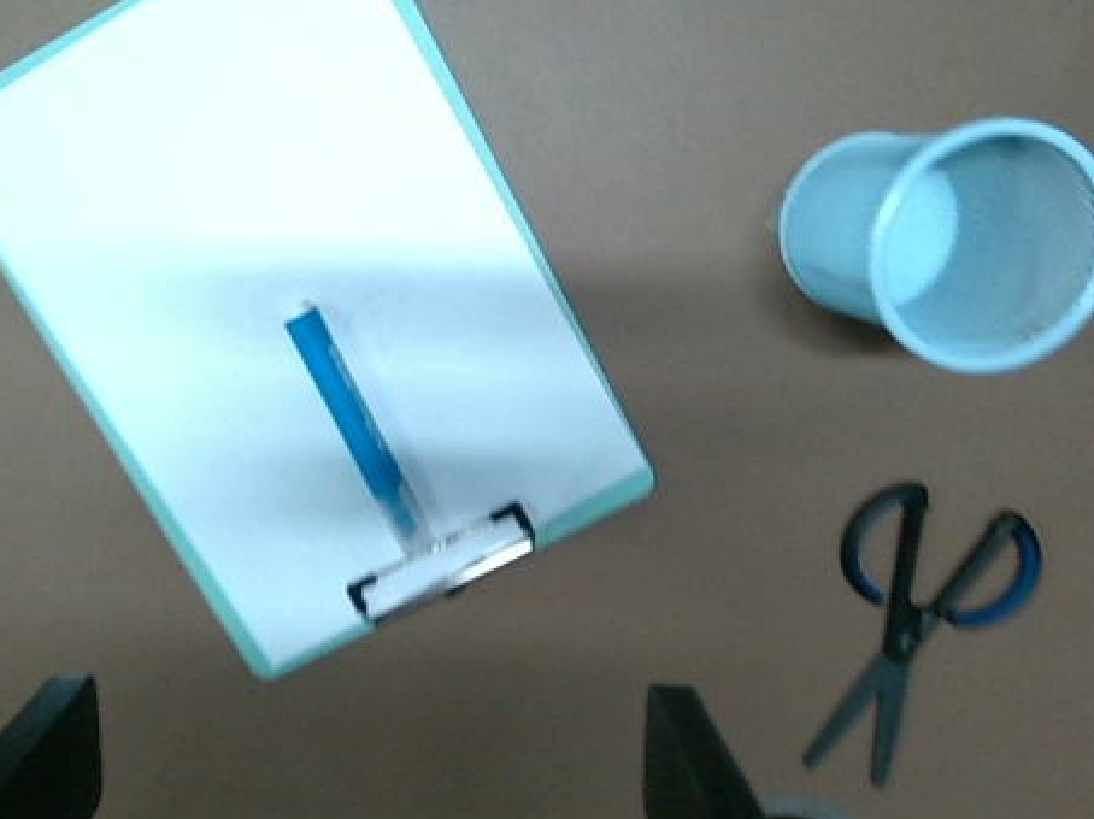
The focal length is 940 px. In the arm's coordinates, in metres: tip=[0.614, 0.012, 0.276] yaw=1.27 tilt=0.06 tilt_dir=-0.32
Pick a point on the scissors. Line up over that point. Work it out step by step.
Scissors: pixel (916, 617)
Where the gripper would land: (413, 391)
Offset right in the image ≈ 0.250 m
Offset up in the image ≈ -0.119 m
Image right, in the arm's axes = (cos(yaw), sin(yaw)) = (cos(1.27), sin(1.27)) = (0.296, 0.955)
Image up, in the arm's axes = (-sin(yaw), cos(yaw)) = (-0.955, 0.296)
Move = offset right × image right + offset up × image up = 0.250 × (0.296, 0.955) + (-0.119) × (-0.955, 0.296) = (0.188, 0.204) m
Goal = tip + move = (0.614, 0.012) + (0.188, 0.204) = (0.802, 0.216) m
Distance to move = √(0.188² + 0.204²) = 0.277 m
Lined up already (within 0.02 m)? 0.277 ≥ 0.02, so no
